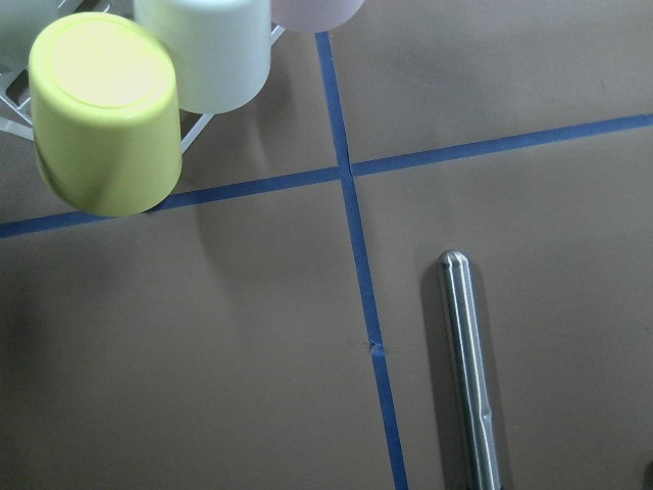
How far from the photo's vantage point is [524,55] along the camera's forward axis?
0.355 metres

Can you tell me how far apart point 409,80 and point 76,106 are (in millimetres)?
239

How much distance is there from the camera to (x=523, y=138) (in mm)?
355

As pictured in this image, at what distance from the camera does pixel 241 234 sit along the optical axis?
1.143ft

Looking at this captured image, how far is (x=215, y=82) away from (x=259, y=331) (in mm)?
182

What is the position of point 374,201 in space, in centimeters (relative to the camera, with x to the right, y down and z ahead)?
(3.6, -3.4, 35.2)

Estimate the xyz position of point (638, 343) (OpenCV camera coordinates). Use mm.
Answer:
(237, 73, 359)

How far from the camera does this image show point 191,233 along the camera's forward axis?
347 millimetres

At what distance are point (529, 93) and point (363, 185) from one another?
0.466 ft

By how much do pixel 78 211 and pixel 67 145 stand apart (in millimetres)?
156

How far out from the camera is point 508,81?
35.4cm

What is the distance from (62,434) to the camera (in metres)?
0.345

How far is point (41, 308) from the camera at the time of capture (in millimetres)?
344

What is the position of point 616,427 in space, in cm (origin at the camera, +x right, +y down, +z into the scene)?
(22.0, 13.7, 35.9)

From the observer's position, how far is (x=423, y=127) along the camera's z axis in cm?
35.2

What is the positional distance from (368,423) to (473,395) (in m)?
0.079

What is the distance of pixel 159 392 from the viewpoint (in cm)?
34.7

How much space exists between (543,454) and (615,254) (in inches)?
6.33
